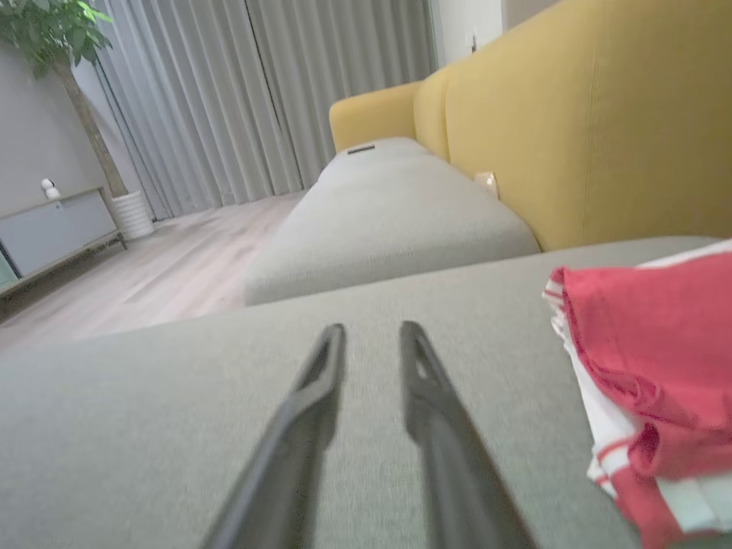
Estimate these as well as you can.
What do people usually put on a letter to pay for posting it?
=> A postage stamp
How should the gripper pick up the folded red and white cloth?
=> Pinch several layers together at a folded edge and lift slowly so it doesn't come unfolded.
How much distance separates the camera from the point at (182, 374) in feet? Reply in plain English.
=> The point at (182, 374) sits about 1.1 ft away.
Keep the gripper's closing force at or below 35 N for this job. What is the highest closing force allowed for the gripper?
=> The highest closing force allowed is 35 N.
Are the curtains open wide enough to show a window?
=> No, the curtains are drawn and no window can be seen.
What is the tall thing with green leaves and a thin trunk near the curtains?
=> It is a potted plant shaped like a small tree.
